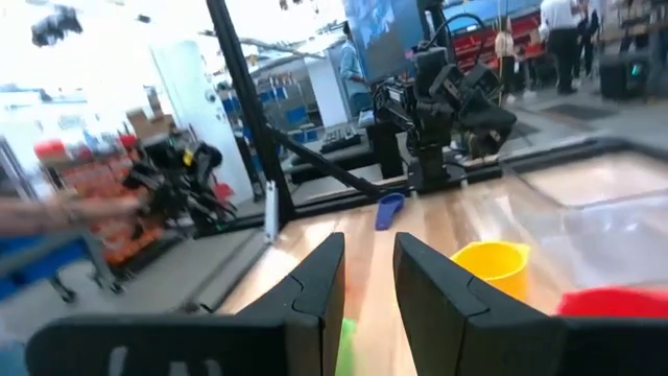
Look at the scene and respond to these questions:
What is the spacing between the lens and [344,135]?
1.316 meters

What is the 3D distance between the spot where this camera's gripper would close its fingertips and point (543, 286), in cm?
34.7

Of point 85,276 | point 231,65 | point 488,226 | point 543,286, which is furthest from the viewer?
point 85,276

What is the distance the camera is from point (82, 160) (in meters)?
3.374

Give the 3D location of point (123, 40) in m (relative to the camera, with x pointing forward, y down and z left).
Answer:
(3.963, -1.756, 2.529)

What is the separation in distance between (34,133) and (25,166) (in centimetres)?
36.1

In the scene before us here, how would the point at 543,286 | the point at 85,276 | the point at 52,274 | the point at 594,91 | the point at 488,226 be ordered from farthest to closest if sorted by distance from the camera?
1. the point at 594,91
2. the point at 85,276
3. the point at 52,274
4. the point at 488,226
5. the point at 543,286

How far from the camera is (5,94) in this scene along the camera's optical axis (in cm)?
315.4

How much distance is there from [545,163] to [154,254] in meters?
3.705

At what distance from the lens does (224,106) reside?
4756mm

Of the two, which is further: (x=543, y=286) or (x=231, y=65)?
(x=231, y=65)

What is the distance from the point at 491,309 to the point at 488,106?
54.7cm

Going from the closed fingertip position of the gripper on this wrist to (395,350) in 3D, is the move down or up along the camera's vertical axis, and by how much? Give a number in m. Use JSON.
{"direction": "down", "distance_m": 0.144}

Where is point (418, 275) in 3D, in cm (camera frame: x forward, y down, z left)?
(8.3, 2.1, -1.9)

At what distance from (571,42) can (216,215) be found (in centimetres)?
509.0

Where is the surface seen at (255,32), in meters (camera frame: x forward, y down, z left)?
(4.688, -2.166, 1.152)

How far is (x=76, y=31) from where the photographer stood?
3639 mm

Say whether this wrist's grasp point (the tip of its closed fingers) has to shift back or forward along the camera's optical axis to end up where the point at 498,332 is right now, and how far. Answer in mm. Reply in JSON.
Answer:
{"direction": "back", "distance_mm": 57}

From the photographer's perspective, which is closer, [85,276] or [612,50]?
[85,276]

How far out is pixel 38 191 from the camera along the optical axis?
10.435 ft

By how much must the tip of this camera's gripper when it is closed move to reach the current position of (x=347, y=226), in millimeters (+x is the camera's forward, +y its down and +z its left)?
(605, 58, -8)

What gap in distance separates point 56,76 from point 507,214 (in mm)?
4511

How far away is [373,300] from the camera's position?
0.437 m

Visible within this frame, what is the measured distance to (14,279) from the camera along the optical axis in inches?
95.71

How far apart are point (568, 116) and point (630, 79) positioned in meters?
0.703

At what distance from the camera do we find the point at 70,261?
275.4 cm

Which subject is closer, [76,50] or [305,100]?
[76,50]
